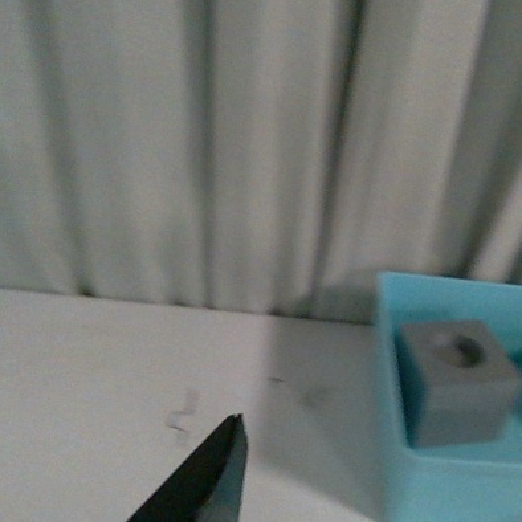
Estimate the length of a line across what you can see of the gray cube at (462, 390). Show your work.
True size ≈ 11.4 cm
Opposite edges: (456, 322), (467, 442)
Size in the image = √((467 − 456)² + (442 − 322)²) = 121 px
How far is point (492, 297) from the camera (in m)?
0.561
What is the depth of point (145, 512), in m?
0.073
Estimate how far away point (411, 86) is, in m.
0.446
